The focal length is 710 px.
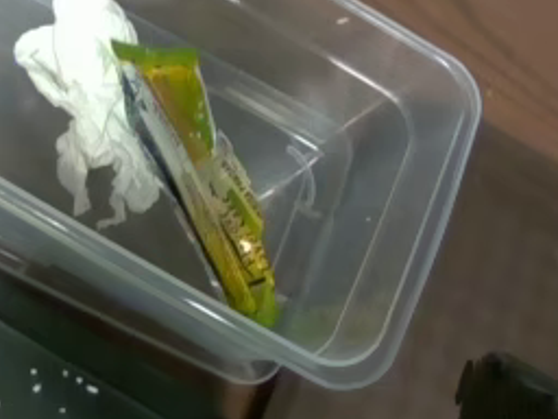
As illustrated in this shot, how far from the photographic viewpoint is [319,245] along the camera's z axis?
1.138ft

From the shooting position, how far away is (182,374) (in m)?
0.31

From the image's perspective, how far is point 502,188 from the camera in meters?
0.41

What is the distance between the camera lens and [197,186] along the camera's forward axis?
0.966ft

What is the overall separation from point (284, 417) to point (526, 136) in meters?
0.21

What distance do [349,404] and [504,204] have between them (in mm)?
143

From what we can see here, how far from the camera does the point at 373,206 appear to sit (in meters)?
0.31

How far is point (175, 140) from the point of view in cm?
29.5

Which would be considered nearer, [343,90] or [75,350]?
[75,350]

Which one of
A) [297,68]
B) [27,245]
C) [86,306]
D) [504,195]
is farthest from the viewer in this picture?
[504,195]

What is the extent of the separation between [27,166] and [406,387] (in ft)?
0.67

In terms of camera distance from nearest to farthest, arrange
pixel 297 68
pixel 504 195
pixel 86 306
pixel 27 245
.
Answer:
pixel 27 245
pixel 86 306
pixel 297 68
pixel 504 195

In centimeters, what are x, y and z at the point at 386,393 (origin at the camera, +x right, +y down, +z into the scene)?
(4.7, 8.4, 35.1)

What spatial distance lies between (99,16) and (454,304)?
0.22m

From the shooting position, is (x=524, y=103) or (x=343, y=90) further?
(x=524, y=103)

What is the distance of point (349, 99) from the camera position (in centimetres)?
32.0

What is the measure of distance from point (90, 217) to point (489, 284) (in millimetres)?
208

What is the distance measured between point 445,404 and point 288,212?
115 millimetres

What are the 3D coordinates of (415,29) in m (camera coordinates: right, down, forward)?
(0.077, -0.105, 0.424)

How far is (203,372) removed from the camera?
318 mm

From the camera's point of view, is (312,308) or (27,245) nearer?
(27,245)

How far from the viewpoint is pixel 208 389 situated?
317 mm

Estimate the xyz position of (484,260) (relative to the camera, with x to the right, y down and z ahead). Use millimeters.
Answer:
(103, 25, 394)
